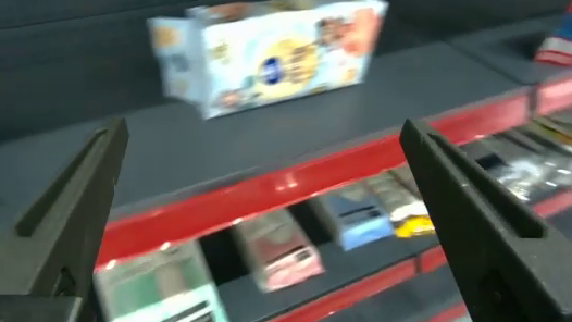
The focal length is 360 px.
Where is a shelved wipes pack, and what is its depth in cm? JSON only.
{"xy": [269, 47], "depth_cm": 37.3}
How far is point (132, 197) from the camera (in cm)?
33.1
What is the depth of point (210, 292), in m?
0.621
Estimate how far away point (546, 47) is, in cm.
48.6
